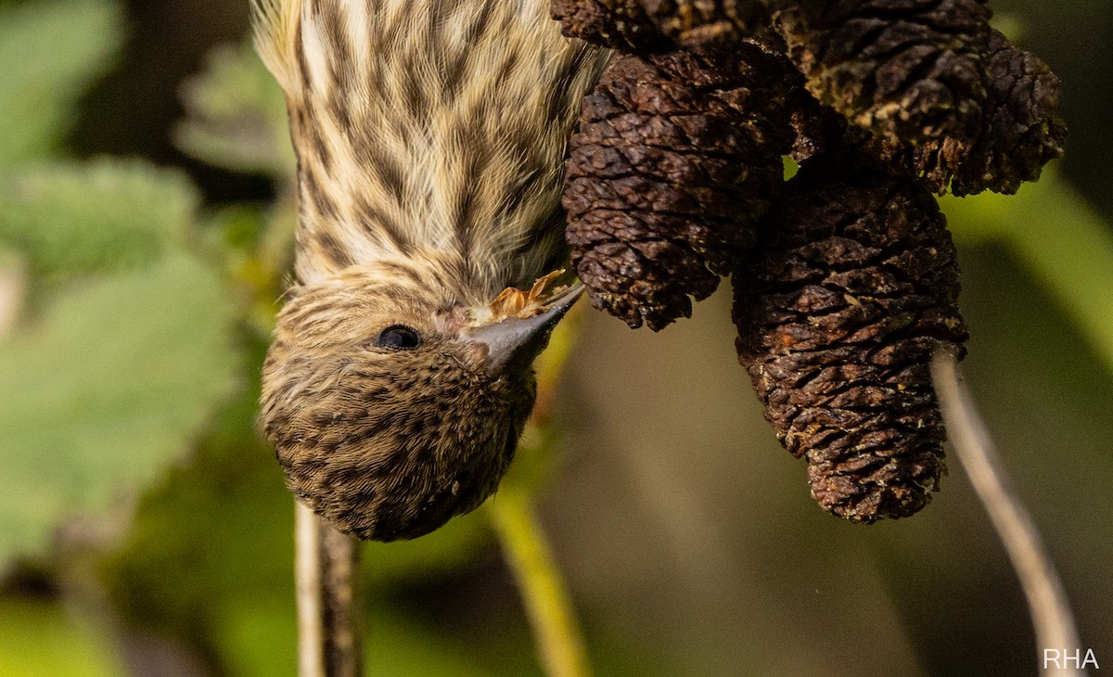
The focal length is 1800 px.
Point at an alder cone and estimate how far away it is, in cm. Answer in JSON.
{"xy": [853, 334], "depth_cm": 11.2}
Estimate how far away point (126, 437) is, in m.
0.165
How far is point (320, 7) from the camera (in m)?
0.149
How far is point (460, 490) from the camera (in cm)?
13.6
